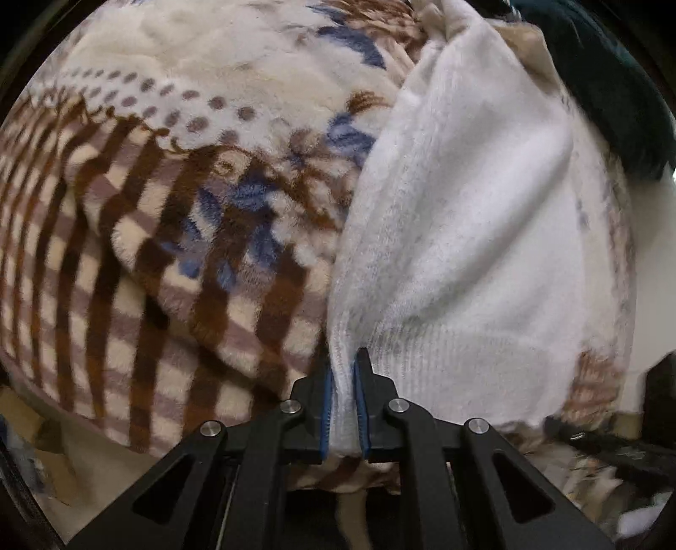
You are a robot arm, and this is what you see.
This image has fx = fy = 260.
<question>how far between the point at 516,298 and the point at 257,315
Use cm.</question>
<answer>17.1 centimeters</answer>
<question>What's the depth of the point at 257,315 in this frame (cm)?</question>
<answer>12.2 centimeters</answer>
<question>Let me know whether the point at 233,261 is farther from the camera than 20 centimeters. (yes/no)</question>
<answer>No</answer>
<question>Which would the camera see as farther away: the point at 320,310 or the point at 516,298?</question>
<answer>The point at 516,298</answer>
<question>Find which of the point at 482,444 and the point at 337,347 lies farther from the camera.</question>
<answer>The point at 337,347</answer>
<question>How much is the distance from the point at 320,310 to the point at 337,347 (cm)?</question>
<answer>3.2 centimeters</answer>
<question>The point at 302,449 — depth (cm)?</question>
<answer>6.5 centimeters</answer>
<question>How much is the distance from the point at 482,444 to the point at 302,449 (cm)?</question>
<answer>5.5 centimeters</answer>
